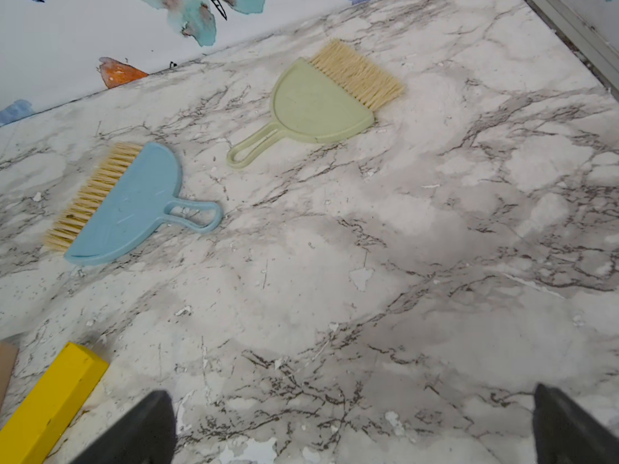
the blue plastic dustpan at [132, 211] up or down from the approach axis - down
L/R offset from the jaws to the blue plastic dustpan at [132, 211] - left by 18.3 cm
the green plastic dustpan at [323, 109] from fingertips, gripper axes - left by 2.1 cm, up by 0.9 cm, forward by 26.8 cm
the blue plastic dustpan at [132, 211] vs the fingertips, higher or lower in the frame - higher
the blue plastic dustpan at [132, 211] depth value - 31.8 cm
